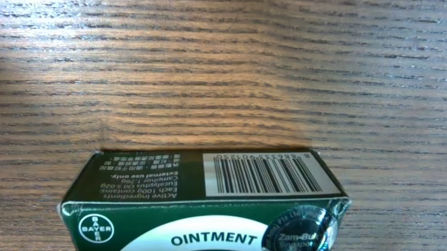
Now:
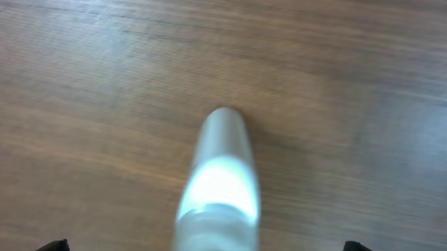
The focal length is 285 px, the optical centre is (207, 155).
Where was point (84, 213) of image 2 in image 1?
out of view
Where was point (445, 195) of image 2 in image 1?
[403, 82]
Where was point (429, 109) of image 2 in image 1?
out of view
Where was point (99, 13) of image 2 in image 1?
out of view
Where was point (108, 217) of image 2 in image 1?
out of view
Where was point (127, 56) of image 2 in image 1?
out of view
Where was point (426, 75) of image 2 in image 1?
out of view
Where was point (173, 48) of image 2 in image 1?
out of view
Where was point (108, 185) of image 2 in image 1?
out of view
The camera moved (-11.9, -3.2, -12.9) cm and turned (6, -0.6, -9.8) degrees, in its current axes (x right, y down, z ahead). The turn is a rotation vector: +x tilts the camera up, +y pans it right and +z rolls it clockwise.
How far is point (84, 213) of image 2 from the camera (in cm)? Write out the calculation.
In image 1: out of view, so can't triangulate
Estimated depth: about 22.7 cm
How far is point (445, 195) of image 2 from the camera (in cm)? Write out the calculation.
In image 1: (403, 82)
Lens distortion: small
With the camera's turn undone = (403, 82) rotated by (-6, 0.6, 9.8) degrees = (411, 147)
Shift in y = 147 - 195 = -48 px
Pixels from centre = 147 - 155 = -8 px
Depth = (focal length * move down - pixels from centre * move ahead) / shift = (285 * (-3.2) - (-8) * (-12.9)) / (-48) = (-912 - 103.2) / (-48) = -1015.2 / (-48) = 21.2 cm
